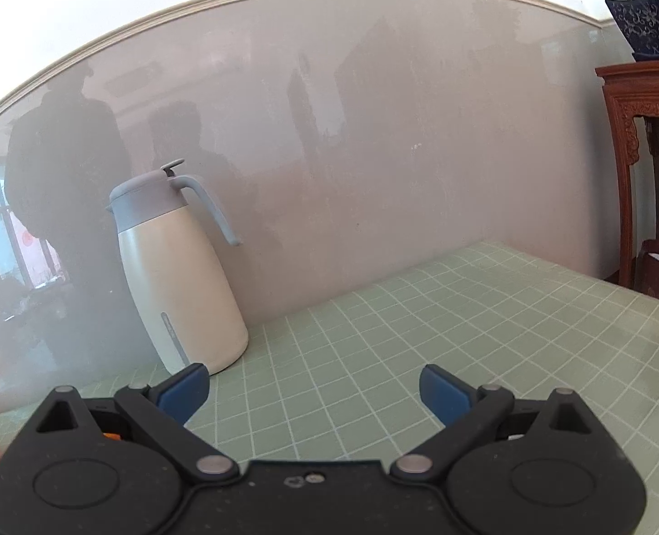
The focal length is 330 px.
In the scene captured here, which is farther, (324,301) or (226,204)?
(324,301)

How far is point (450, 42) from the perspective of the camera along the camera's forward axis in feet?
1.706

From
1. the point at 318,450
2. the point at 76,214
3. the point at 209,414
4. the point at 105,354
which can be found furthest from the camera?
the point at 105,354

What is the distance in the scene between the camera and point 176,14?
1.310 ft

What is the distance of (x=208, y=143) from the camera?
18.32 inches

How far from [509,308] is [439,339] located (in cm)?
9.9

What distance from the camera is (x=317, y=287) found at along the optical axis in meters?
0.547

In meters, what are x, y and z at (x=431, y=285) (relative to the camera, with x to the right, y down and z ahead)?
(0.150, 0.026, 0.483)

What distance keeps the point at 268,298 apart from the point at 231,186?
0.183 m

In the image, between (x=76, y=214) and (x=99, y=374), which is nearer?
(x=76, y=214)

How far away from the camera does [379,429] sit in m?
0.254

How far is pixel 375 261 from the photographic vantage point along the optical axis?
0.564 meters

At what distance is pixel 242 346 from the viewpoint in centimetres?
43.3

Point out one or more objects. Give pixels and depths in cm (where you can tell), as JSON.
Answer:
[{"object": "jug", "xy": [178, 279], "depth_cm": 37.4}, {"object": "carved wooden stand", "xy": [633, 129]}]

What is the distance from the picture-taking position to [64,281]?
1.448ft

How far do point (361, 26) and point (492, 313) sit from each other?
50.5 centimetres

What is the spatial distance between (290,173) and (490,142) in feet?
1.291

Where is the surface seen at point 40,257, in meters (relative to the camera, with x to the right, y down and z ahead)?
(-0.490, -0.027, 0.421)
